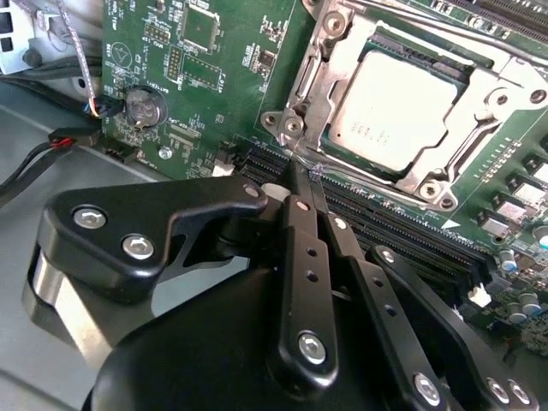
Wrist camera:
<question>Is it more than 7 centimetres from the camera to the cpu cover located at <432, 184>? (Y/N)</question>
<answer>Y</answer>
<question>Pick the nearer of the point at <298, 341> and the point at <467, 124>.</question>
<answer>the point at <298, 341></answer>
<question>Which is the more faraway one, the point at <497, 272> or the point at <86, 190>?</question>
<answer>the point at <497, 272></answer>
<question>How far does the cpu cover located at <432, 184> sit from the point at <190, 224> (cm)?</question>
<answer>11.3 centimetres</answer>
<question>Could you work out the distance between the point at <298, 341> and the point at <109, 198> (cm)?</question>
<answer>5.4 centimetres</answer>
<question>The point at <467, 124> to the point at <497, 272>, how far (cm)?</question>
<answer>8.0 centimetres</answer>
